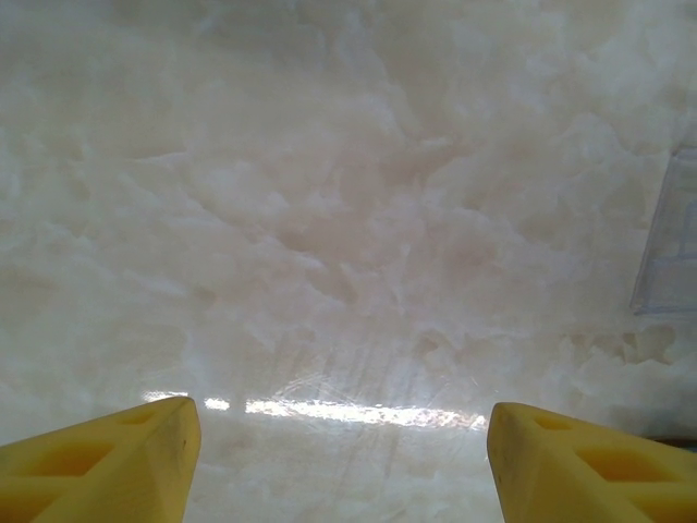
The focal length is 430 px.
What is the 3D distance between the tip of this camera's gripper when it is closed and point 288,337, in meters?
0.13

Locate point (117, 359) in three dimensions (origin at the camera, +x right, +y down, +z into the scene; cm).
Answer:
(-10.9, 4.6, 20.7)

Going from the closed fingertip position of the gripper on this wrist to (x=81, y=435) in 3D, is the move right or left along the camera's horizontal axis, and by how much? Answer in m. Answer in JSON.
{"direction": "left", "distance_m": 0.046}

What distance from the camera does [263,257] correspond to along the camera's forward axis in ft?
0.69

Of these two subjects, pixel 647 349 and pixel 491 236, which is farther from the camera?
pixel 647 349

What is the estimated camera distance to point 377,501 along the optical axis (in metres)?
0.25

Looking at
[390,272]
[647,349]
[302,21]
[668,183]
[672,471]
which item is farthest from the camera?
[647,349]

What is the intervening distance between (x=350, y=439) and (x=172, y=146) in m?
0.18

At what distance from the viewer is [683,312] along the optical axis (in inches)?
10.50

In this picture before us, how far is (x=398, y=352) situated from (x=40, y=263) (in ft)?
0.59

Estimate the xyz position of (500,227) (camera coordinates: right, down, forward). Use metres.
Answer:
(0.086, -0.021, 0.231)

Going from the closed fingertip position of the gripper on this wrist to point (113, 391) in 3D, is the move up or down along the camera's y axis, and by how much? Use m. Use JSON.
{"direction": "down", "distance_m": 0.028}

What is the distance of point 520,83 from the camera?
217mm

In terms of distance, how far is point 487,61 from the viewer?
211 mm

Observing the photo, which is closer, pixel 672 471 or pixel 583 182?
pixel 672 471

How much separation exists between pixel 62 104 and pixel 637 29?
0.929ft

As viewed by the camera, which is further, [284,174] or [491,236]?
[491,236]

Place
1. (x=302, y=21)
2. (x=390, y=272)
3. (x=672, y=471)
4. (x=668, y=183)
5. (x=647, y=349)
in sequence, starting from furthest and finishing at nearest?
(x=647, y=349) → (x=668, y=183) → (x=390, y=272) → (x=302, y=21) → (x=672, y=471)

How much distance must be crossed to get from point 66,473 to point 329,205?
0.521 feet

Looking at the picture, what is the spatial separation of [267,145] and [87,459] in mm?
156

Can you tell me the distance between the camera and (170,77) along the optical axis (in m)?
0.19

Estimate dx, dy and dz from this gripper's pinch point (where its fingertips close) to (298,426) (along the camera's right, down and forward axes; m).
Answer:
(-0.024, 0.053, 0.138)

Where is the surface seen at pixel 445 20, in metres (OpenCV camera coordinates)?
(0.050, -0.117, 0.203)

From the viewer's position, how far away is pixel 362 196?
0.700 feet

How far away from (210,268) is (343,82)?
109 mm

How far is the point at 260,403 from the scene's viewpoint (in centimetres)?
22.6

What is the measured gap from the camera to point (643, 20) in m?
0.22
